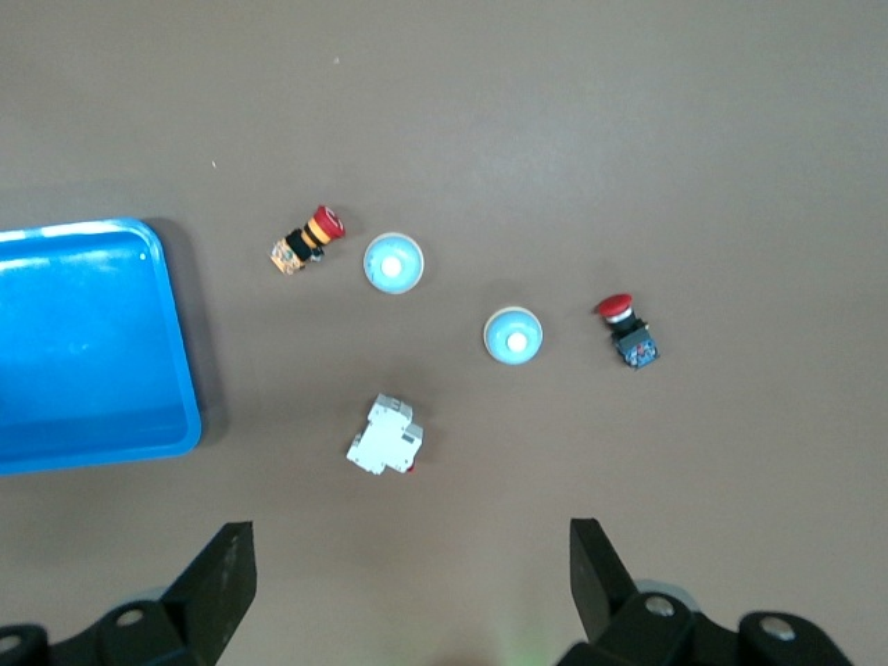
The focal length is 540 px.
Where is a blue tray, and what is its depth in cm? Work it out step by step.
Location: (97, 389)
Edges: (75, 224), (102, 462)
Size in pixels = √((102 - 75)² + (462 - 224)²) = 240 px
Physical size ≈ 26.4 cm
Depth = focal length · physical size / size in pixels = 540 · 26.4 / 240 = 59.4 cm
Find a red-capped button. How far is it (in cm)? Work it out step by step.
Location: (618, 304)
Edges: (600, 313), (631, 297)
Size in pixels = √((631 - 600)² + (313 - 297)²) = 35 px
Physical size ≈ 3.6 cm
Depth = focal length · physical size / size in pixels = 540 · 3.6 / 35 = 55.5 cm
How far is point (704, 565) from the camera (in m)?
0.665
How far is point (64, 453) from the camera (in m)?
0.608
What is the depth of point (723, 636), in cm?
10.3
